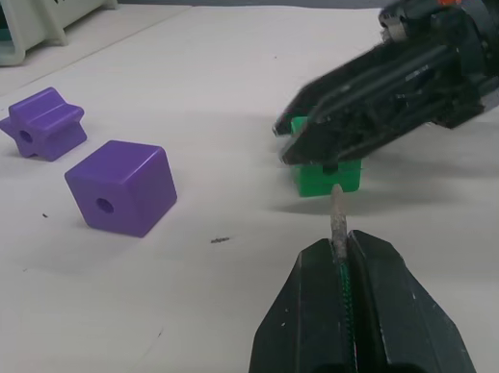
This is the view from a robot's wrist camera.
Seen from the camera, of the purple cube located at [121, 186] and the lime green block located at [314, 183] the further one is the lime green block.
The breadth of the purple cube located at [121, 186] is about 42 millimetres.
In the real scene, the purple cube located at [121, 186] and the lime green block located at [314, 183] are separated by 81 millimetres, point to point.
